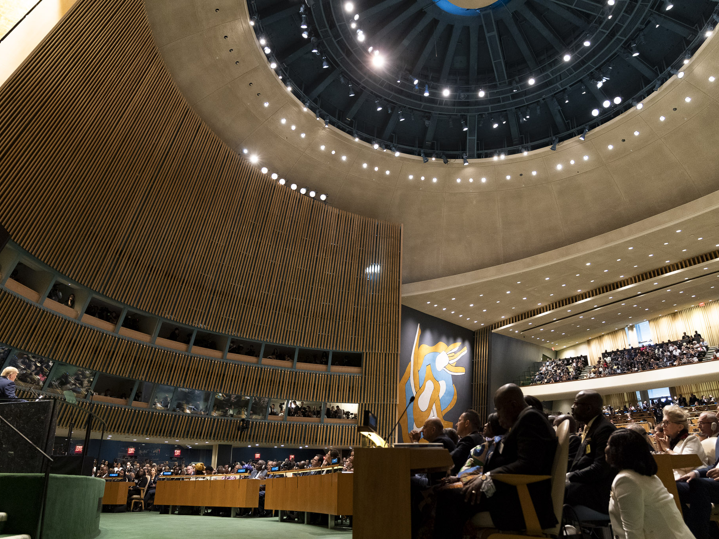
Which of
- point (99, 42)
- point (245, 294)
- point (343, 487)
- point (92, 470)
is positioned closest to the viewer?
point (343, 487)

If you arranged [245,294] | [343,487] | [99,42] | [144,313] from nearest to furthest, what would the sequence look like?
[343,487]
[99,42]
[144,313]
[245,294]

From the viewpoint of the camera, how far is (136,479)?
1175 cm

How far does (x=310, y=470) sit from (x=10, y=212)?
6671 mm

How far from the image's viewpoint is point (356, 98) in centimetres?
1560

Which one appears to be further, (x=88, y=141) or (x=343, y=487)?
(x=88, y=141)

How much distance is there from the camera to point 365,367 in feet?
50.6

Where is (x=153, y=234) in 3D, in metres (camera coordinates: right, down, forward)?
(-4.95, -0.85, 11.63)

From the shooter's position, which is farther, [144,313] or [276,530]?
[144,313]

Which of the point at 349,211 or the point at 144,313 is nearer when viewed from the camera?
the point at 144,313

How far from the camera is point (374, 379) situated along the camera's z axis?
606 inches

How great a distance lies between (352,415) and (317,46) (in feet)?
36.2

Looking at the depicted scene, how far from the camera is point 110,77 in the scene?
9593 mm

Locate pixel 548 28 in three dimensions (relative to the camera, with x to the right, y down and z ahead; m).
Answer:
(5.54, -7.07, 14.21)

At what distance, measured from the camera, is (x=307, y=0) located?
1218cm

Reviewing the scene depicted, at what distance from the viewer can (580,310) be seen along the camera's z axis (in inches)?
784

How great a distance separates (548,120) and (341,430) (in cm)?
1178

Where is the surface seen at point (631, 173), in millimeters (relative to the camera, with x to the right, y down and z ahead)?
(8558, -3033, 15271)

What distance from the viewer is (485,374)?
65.4ft

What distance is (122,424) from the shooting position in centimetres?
1132

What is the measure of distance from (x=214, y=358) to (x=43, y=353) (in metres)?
4.44

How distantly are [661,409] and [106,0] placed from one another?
1987 cm

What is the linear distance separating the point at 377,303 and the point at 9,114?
11.1 m
